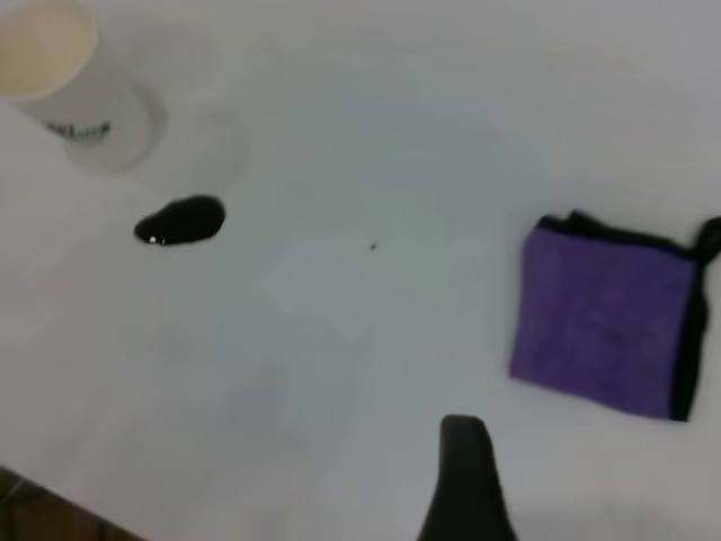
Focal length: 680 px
depth to the rag	44.2 cm.
